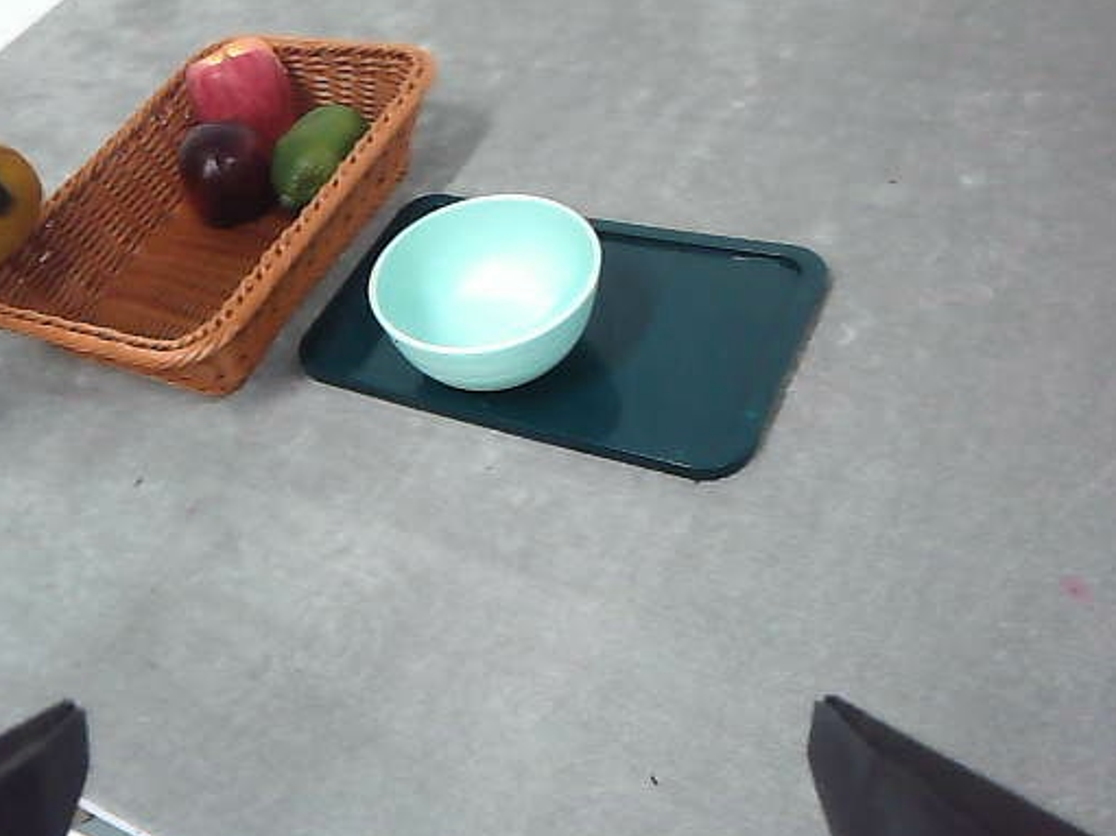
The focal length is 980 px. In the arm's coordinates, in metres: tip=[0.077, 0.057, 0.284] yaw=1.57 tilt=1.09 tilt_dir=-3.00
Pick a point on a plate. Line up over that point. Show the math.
Plate: pixel (695, 343)
Where the gripper would land: below the picture
Offset right in the picture ≈ 0.067 m
Offset up in the picture ≈ 0.341 m
Picture right, in the arm's axes = (cos(yaw), sin(yaw)) = (cos(1.57), sin(1.57)) = (0.001, 1.000)
Picture up, in the arm's axes = (-sin(yaw), cos(yaw)) = (-1.000, 0.001)
Move = offset right × picture right + offset up × picture up = 0.067 × (0.001, 1.000) + 0.341 × (-1.000, 0.001) = (-0.341, 0.067) m
New position = tip + move = (0.077, 0.057) + (-0.341, 0.067) = (-0.264, 0.124) m
Distance to move = √((-0.341)² + 0.067²) = 0.348 m
Lined up before moving (within 0.02 m)? 0.348 ≥ 0.02, so no
